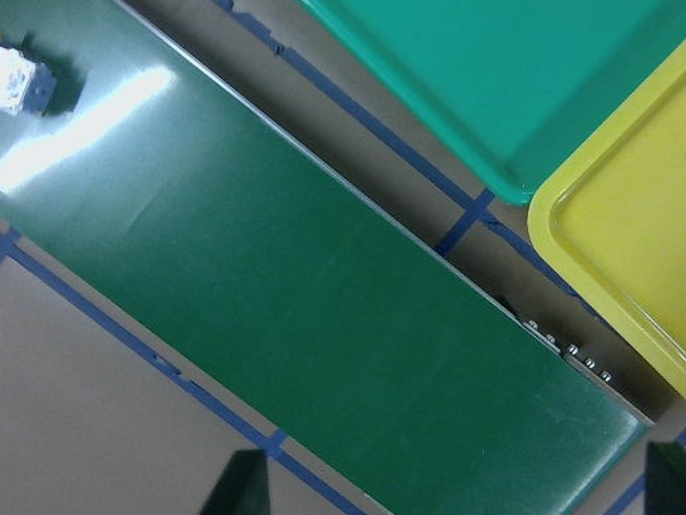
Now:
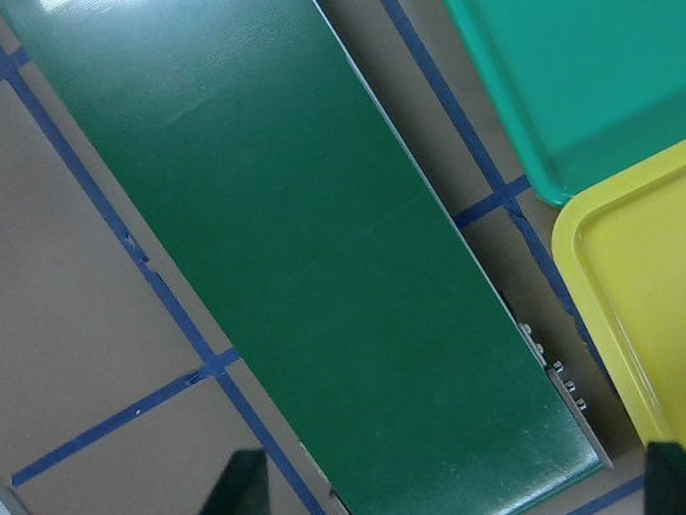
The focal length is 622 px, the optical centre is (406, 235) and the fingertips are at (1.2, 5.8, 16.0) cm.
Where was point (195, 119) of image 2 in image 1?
[149, 216]
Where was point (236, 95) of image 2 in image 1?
[177, 183]
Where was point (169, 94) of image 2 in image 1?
[118, 202]
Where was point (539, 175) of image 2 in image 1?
[497, 182]
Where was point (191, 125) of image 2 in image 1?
[147, 222]
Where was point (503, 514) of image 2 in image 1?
[571, 501]
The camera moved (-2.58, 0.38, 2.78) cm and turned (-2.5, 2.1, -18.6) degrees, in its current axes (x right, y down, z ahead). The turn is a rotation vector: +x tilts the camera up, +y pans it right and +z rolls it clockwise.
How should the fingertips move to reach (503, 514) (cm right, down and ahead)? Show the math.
Match in image 1: (571, 501)
Lens distortion: small
With the camera's turn undone = (571, 501) rotated by (2.5, -2.1, 18.6) degrees = (458, 502)
Disparity in x = 458 - 503 = -45 px
Pixels from centre = 458 - 406 = 52 px
Depth = (focal length * move right - pixels from centre * move ahead) / disparity = (622 * (-2.58) - 52 * 2.78) / (-45) = (-1604.76 - 144.56) / (-45) = -1749.32 / (-45) = 38.9 cm
Right of the camera = (x - centre x) * depth / focal length = (503 - 406) * 38.9 / 622 = 6.1 cm
Down from the camera = (y - centre y) * depth / focal length = (514 - 235) * 38.9 / 622 = 17.4 cm
Offset = (right, down, depth) - fingertips = (6.1, 17.4, 38.9) - (1.2, 5.8, 16.0) = (4.9, 11.6, 22.9) cm
Between the fingers? no
